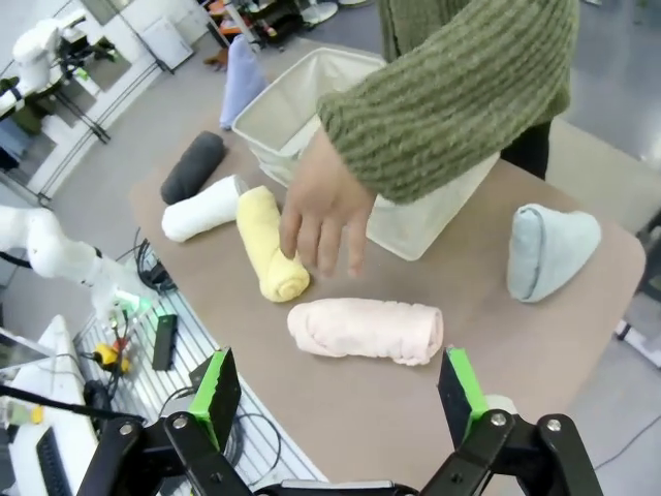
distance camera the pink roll roughly 20.0 in
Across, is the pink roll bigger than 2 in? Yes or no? yes
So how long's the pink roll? roughly 8.6 in
